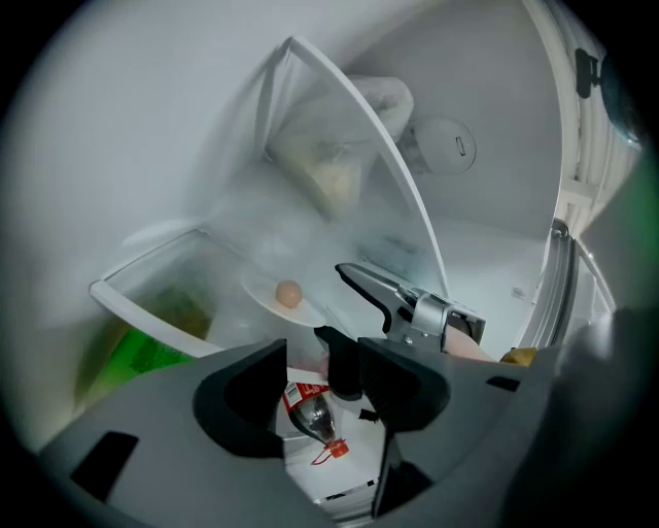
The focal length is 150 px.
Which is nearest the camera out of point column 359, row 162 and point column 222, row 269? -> Point column 359, row 162.
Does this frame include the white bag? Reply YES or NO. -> YES.
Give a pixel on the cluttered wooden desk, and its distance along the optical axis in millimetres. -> Not in this picture.
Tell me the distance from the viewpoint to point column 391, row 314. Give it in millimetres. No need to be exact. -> 146 mm.
